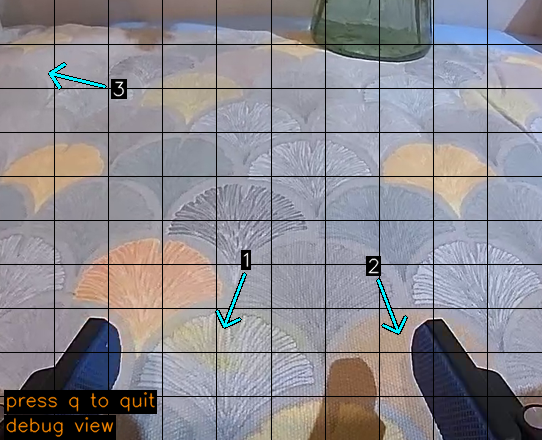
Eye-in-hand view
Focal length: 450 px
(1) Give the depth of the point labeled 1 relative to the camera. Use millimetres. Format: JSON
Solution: {"result_mm": 151}
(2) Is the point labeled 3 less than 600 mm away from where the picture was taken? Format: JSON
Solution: {"result": true}
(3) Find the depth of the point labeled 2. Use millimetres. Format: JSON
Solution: {"result_mm": 148}
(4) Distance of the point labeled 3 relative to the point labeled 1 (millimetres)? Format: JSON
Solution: {"result_mm": 217}
